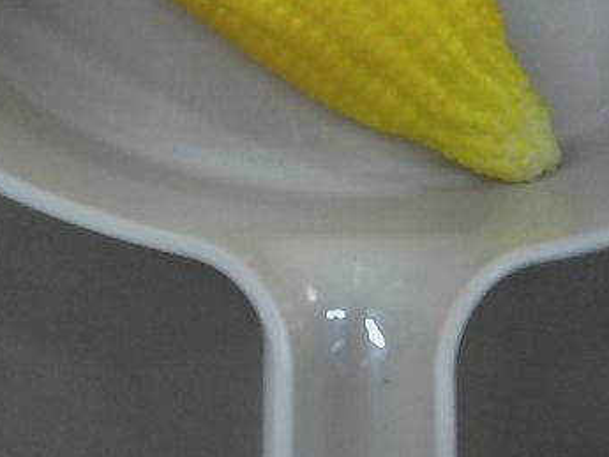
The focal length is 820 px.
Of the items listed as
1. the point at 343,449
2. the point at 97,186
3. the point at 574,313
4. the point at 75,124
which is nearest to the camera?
the point at 343,449

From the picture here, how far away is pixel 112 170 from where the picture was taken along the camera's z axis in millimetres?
183

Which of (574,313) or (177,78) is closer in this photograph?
(177,78)

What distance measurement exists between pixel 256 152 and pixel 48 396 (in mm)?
81

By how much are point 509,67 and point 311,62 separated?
0.04 metres

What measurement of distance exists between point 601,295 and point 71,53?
0.14m

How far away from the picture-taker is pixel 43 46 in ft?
0.62

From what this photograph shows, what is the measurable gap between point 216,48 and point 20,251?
68 mm

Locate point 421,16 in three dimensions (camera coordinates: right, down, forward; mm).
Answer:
(23, -42, 166)

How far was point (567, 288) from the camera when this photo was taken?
0.21m

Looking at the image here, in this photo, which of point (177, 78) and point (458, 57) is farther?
point (177, 78)

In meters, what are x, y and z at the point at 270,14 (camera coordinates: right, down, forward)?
(-0.007, -0.042, 0.166)

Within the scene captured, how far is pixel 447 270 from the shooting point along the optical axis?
0.14 metres

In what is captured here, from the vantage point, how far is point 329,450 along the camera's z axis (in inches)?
5.35

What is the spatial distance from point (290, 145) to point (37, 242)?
0.07 m

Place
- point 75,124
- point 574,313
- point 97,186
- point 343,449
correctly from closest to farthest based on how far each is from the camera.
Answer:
point 343,449, point 97,186, point 75,124, point 574,313

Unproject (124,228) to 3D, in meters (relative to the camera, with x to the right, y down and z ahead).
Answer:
(-0.031, 0.000, 0.139)

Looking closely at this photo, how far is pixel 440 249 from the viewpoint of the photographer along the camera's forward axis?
0.15 meters

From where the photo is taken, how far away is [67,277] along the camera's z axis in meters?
0.20

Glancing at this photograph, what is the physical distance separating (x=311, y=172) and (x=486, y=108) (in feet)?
0.14

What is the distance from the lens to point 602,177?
0.17 meters

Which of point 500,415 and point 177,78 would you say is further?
point 500,415

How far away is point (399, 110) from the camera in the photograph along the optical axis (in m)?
0.18
